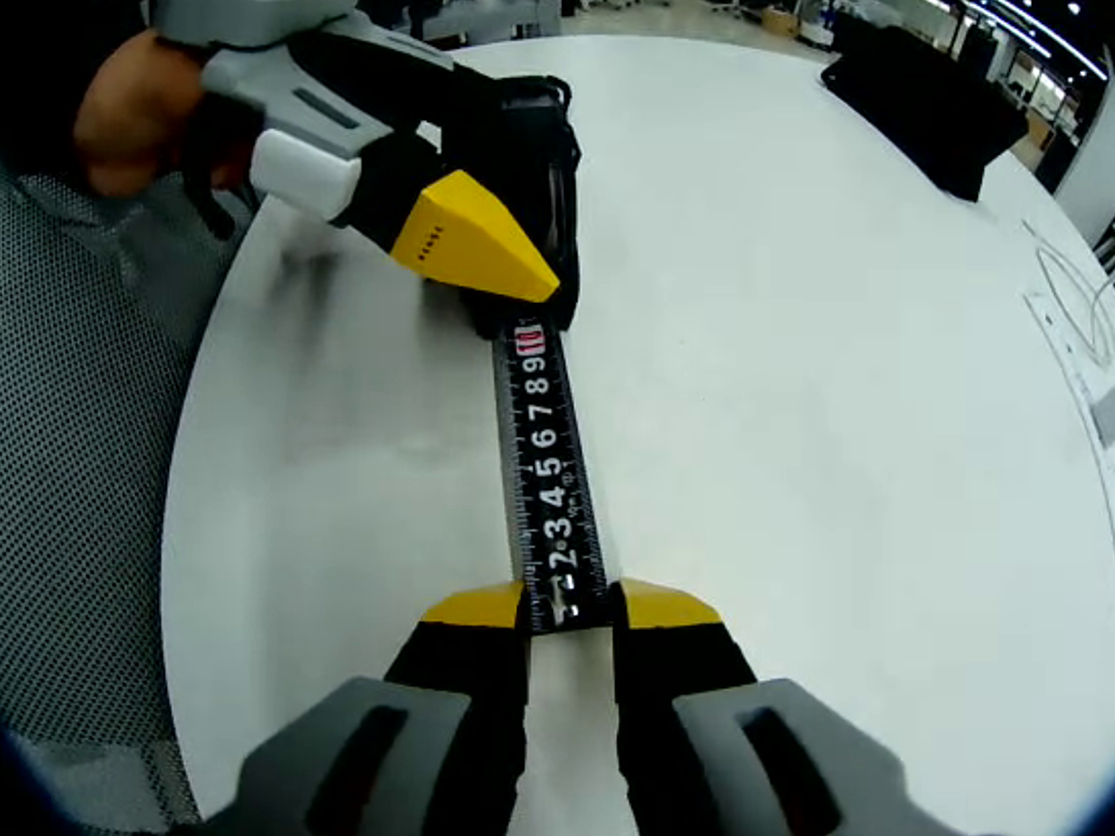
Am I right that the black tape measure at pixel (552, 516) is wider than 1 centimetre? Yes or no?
yes

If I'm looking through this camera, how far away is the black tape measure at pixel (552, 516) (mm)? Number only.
123

